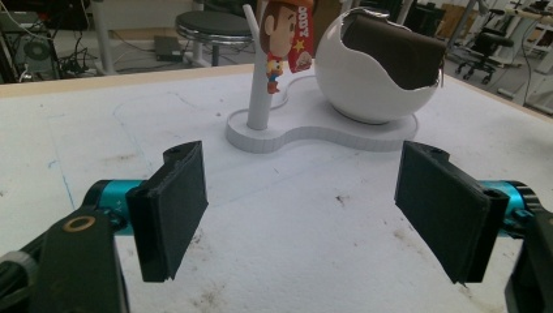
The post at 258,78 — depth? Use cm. Looks like 24.0 cm.
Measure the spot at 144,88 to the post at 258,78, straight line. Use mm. Around 160 mm, point to point.
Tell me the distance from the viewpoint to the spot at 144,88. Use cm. Roughly 32.3 cm.
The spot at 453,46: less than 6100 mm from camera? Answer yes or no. yes
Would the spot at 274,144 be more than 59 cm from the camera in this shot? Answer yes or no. no
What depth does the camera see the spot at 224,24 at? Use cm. Looks like 108.3 cm.
